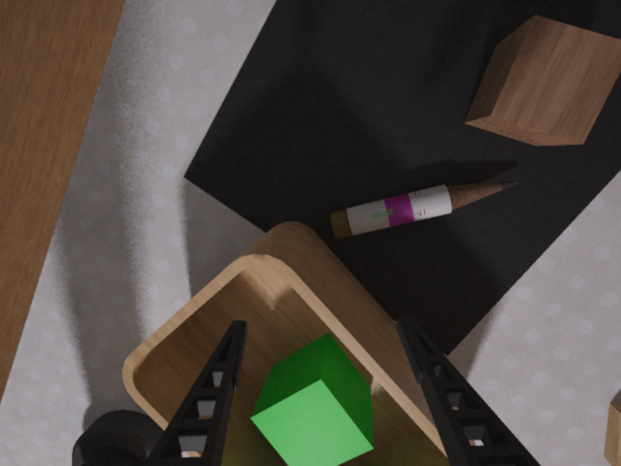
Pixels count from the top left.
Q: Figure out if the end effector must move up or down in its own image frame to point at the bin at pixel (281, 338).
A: down
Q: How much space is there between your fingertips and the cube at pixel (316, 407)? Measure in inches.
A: approx. 3.2 in
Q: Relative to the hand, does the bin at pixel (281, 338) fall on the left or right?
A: left
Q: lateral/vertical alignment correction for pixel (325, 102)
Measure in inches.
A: 0.4 in right, then 3.0 in up
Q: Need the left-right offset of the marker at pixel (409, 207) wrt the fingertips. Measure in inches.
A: 2.2 in right
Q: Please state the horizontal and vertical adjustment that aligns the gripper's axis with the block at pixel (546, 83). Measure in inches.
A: 4.1 in right, then 3.5 in up
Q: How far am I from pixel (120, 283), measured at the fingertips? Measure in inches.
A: approx. 7.6 in
